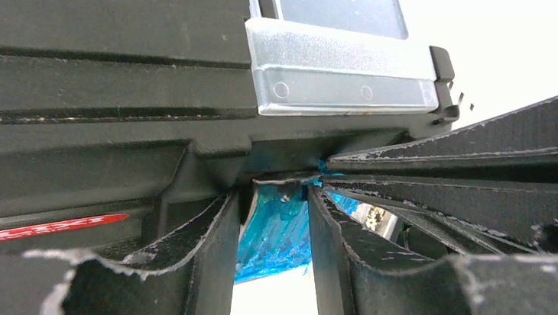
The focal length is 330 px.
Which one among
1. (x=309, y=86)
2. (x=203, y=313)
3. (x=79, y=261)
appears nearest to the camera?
(x=79, y=261)

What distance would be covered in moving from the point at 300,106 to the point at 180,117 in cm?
4.5

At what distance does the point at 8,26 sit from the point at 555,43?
59.8cm

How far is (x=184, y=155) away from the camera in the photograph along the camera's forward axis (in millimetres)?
105

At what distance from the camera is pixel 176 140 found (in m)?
0.099

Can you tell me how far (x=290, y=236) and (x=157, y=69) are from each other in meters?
0.100

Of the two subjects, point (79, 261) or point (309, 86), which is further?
point (309, 86)

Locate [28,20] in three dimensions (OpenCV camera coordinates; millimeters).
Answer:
(-66, -36, 85)

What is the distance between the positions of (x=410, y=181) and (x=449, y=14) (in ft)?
1.600

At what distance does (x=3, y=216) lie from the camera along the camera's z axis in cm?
11.5

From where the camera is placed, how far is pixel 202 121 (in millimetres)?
104

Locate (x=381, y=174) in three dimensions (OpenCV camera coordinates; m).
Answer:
(0.038, 0.006, 0.125)

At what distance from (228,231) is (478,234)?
0.076m

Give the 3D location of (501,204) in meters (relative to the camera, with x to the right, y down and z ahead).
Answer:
(0.062, 0.013, 0.091)

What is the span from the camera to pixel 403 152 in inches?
4.59

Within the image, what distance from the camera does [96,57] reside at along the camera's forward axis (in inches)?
3.62

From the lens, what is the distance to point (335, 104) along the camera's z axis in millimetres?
134

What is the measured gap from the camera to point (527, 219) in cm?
8.6

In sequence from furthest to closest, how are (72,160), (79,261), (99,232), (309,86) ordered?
1. (99,232)
2. (309,86)
3. (72,160)
4. (79,261)

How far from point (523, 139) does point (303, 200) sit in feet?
0.281

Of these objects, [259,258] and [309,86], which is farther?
[259,258]

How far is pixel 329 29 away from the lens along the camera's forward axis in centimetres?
14.2

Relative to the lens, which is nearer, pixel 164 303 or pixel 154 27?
pixel 164 303
